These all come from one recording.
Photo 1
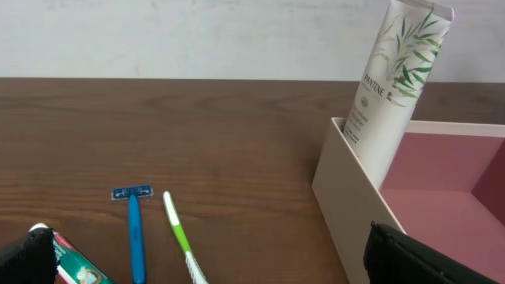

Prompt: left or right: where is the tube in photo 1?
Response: Right.

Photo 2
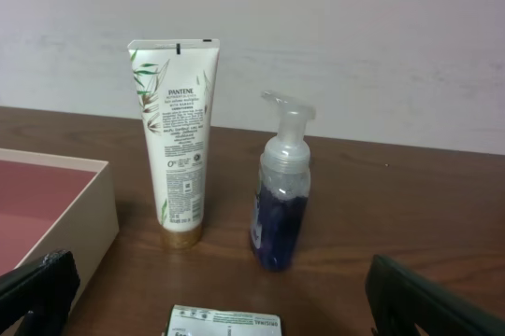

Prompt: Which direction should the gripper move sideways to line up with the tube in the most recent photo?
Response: Left.

